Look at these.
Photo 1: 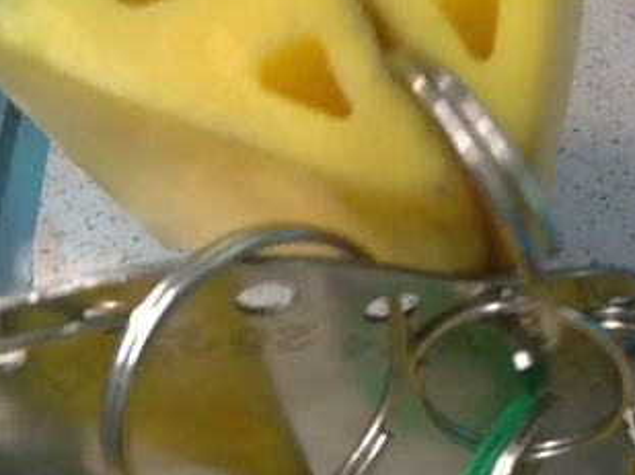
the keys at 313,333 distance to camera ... 2.6 inches.
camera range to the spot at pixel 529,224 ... 2.1 inches.
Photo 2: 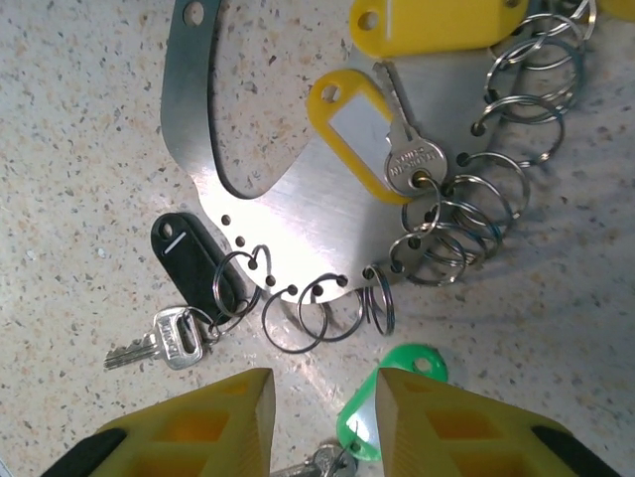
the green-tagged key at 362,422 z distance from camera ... 5.4 inches.
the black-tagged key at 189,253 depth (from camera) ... 5.8 inches.
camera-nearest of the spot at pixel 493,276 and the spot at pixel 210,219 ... The spot at pixel 493,276.
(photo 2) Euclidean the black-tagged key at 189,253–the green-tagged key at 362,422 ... 3.5 inches.
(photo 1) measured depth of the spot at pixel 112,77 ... 2.2 inches.
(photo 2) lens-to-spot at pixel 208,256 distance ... 5.7 inches.
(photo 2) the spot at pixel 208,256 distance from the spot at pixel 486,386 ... 4.2 inches.
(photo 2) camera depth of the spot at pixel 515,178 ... 4.6 inches.
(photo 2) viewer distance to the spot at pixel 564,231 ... 4.5 inches.
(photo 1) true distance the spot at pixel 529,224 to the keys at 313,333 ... 0.8 inches.
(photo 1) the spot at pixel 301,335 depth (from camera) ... 2.6 inches.
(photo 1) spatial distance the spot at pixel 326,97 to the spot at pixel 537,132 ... 0.6 inches.
